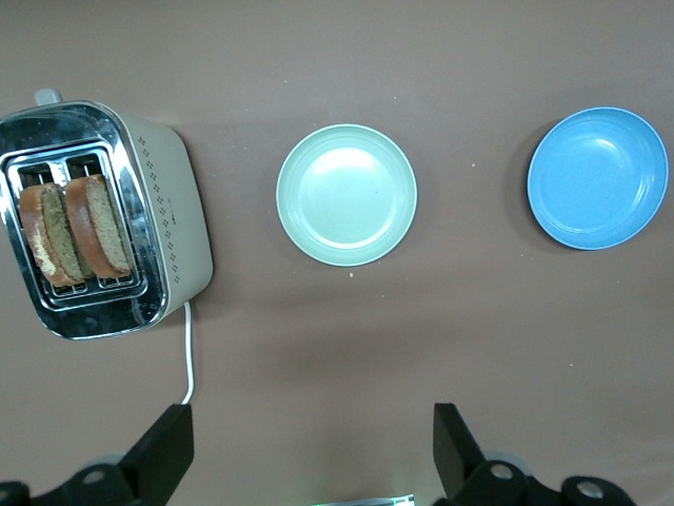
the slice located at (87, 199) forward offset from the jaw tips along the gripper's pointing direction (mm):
227
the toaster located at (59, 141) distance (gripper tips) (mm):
410
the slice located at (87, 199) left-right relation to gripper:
left
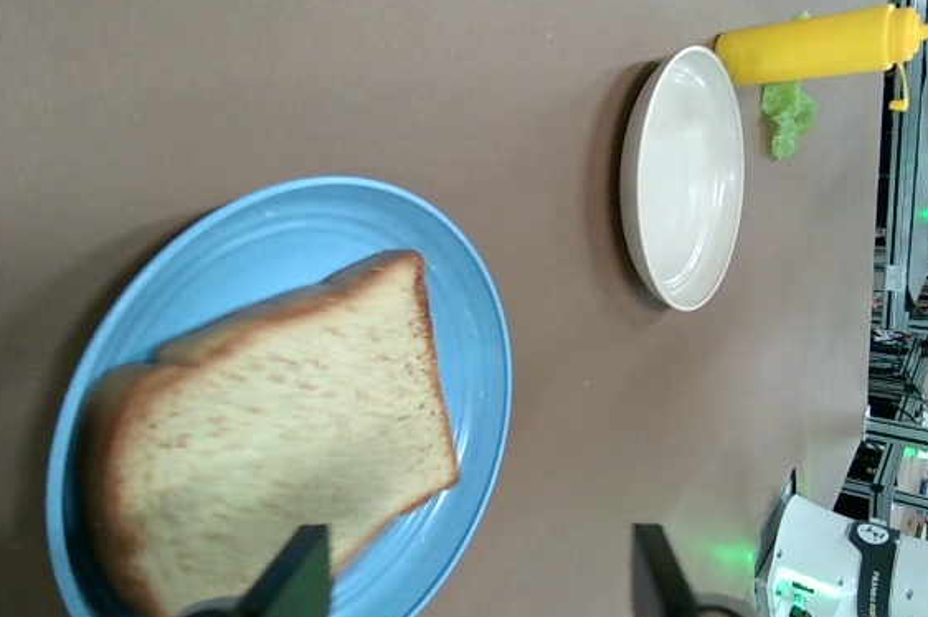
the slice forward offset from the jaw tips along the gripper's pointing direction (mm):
66
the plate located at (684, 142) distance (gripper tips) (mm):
425
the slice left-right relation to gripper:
left
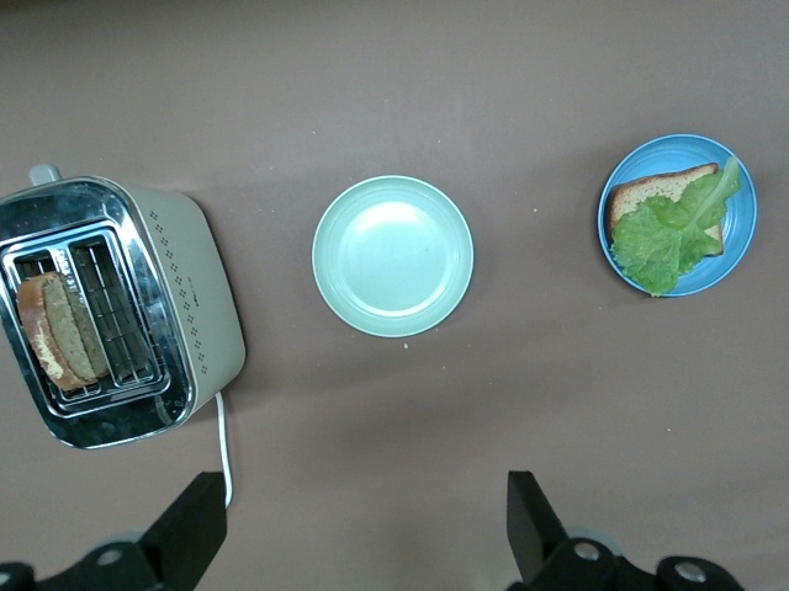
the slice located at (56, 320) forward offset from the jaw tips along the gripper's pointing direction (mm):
238
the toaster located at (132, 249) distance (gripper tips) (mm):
365
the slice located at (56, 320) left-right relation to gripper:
left
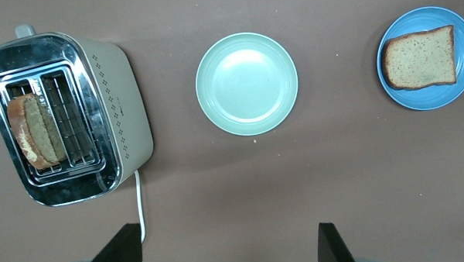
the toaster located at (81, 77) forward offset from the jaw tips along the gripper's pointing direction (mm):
265
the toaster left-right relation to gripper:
left
